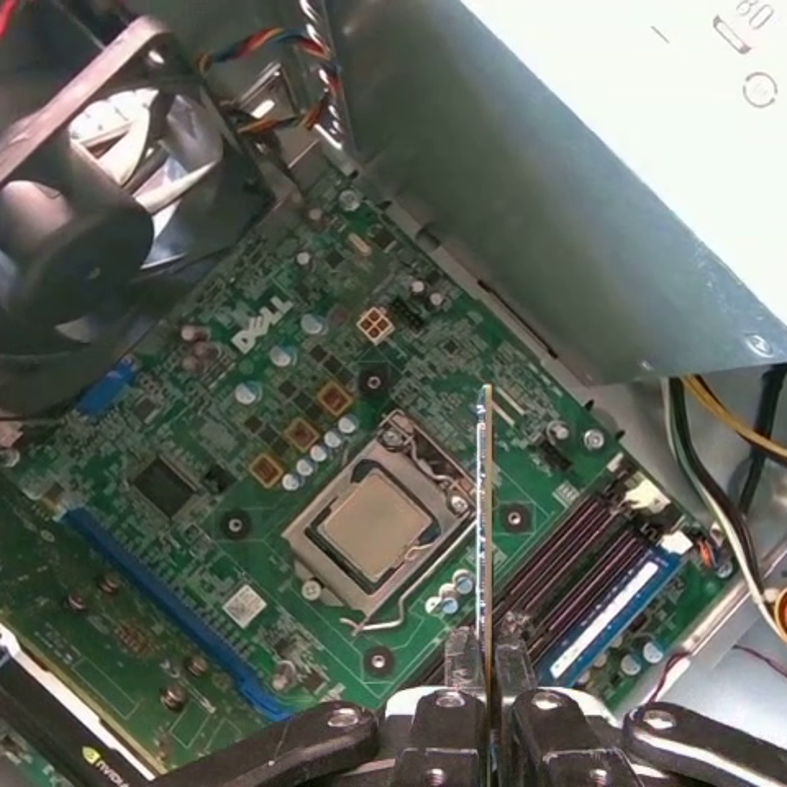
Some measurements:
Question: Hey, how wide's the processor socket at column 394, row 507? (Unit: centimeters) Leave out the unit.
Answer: 4.7

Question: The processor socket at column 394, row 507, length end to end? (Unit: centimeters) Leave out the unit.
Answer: 6.7

